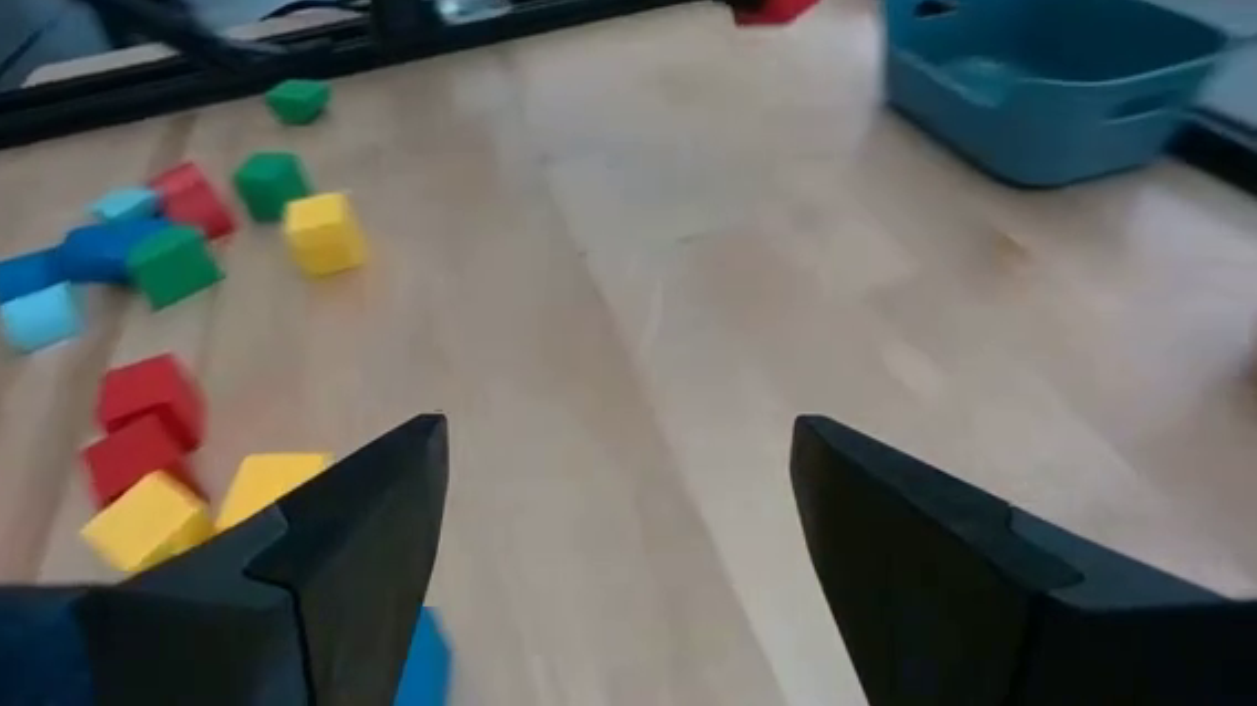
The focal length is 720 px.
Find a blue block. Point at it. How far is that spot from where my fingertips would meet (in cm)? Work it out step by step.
Where the fingertips would meet: at (625, 439), depth ≈ 10.9 cm
Blue block: at (40, 317), depth ≈ 35.5 cm
Ahead = object depth − fingertip depth = 35.5 − 10.9 = 24.6 cm
Right of the fingertips ≈ -26.6 cm
Down from the fingertips ≈ -1.8 cm
Total distance = √(ahead² + right² + down²) = √(24.6² + (-26.6)² + (-1.8)²) = 36.3 cm
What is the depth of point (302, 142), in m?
0.493
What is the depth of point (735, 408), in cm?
27.7
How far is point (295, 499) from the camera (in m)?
0.076
